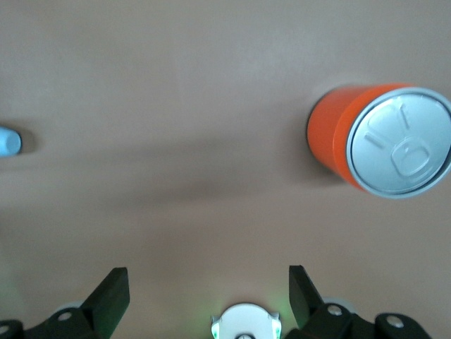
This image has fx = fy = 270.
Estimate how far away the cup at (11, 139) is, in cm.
57.9
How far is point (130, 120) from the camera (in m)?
0.599
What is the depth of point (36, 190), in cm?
65.1
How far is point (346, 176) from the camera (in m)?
0.443
